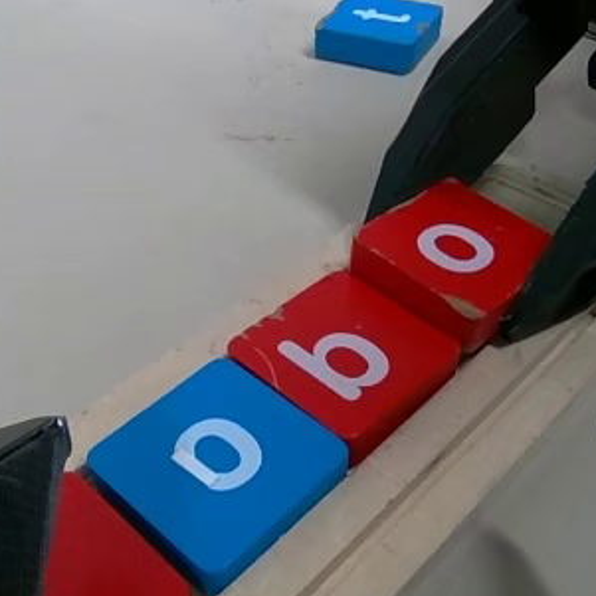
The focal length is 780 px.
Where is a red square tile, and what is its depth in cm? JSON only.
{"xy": [454, 256], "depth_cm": 14.6}
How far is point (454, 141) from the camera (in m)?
0.16
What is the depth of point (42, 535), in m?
0.09
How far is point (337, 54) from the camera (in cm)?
22.9
